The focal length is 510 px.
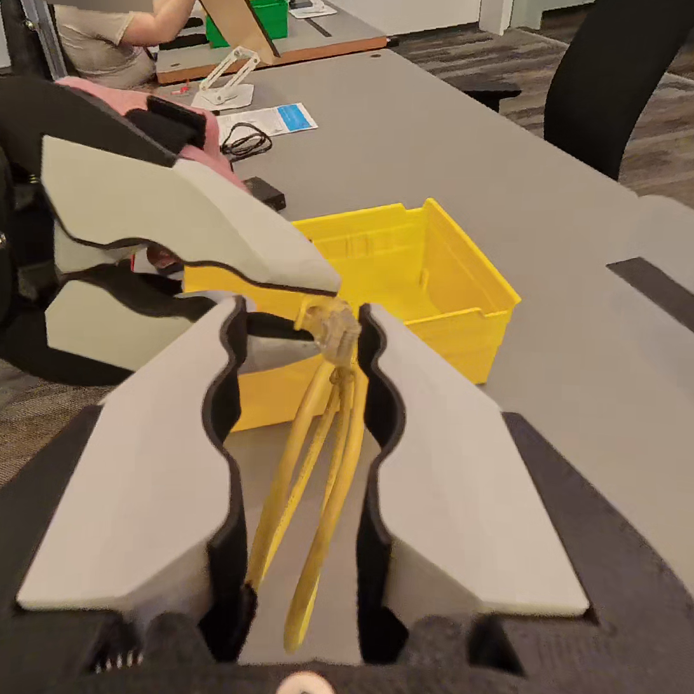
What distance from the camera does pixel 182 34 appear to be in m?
2.026

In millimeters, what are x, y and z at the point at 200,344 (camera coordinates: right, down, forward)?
(-32, -1, 109)

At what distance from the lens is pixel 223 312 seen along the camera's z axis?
0.120 meters

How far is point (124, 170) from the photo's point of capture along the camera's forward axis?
137 millimetres

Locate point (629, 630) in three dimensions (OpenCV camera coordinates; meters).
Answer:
(0.033, 0.033, 0.063)

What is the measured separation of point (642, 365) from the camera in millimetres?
515

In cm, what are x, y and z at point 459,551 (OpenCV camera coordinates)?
(1.5, 2.8, 7.0)

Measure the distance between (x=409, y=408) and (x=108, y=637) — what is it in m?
0.059

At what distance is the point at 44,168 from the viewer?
141 mm

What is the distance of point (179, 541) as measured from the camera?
6.7 cm

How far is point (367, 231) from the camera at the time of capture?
58.7 cm

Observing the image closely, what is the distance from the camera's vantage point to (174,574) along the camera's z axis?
64mm

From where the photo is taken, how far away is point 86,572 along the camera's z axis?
0.062 meters
